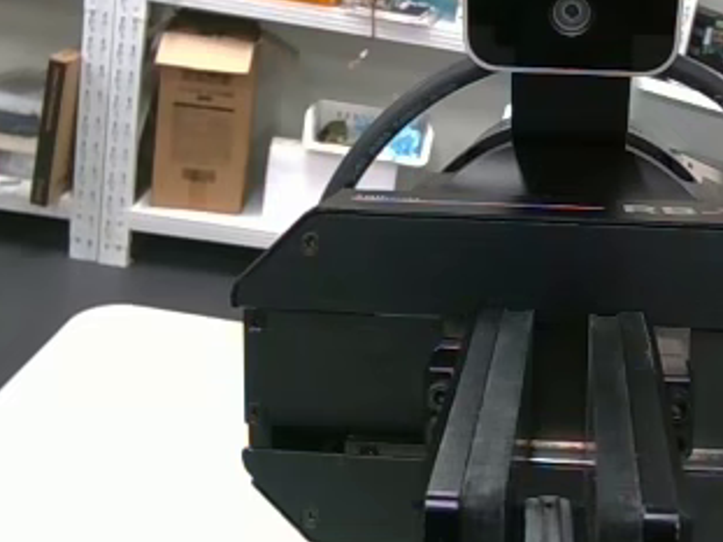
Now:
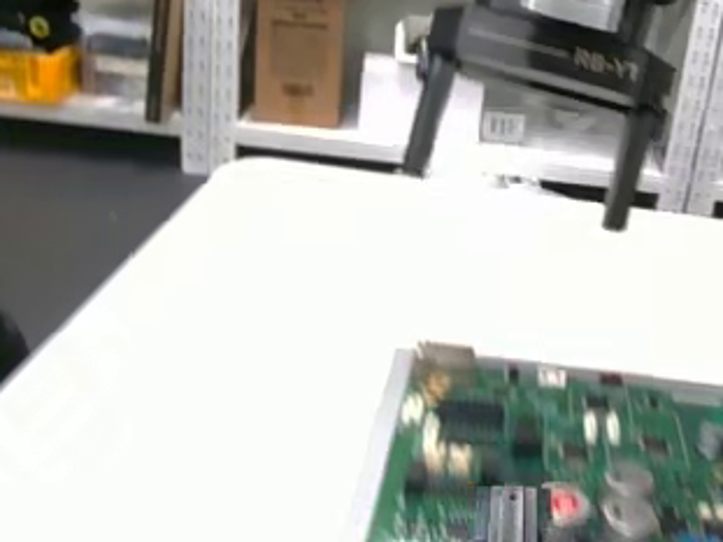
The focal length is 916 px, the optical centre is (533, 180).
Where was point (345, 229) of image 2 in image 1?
[203, 404]
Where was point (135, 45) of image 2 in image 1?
[25, 121]
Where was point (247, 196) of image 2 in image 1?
[96, 359]
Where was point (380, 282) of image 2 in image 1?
[233, 481]
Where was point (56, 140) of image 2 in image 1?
out of view
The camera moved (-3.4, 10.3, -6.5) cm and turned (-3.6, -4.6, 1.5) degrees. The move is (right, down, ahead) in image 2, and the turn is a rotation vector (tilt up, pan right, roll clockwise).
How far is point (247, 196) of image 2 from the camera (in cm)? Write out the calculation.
In image 1: (96, 359)
Lens distortion: small
Corrected for the turn = (96, 359) rotated by (3.6, 4.6, -1.5) degrees = (191, 305)
Parallax in y = 305 - 196 = 109 px
Pixels from centre = 305 - 180 = 125 px
Depth = (focal length * move down - pixels from centre * move ahead) / parallax = (916 * 10.3 - 125 * (-6.5)) / 109 = (9434.8 - (-812.5)) / 109 = 10247.3 / 109 = 94.0 cm
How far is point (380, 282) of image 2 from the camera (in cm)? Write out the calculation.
In image 1: (233, 481)
Lens distortion: small
Corrected for the turn = (233, 481) rotated by (3.6, 4.6, -1.5) degrees = (324, 419)
Parallax in y = 419 - 282 = 137 px
Pixels from centre = 419 - 180 = 239 px
Depth = (focal length * move down - pixels from centre * move ahead) / parallax = (916 * 10.3 - 239 * (-6.5)) / 137 = (9434.8 - (-1553.5)) / 137 = 10988.3 / 137 = 80.2 cm
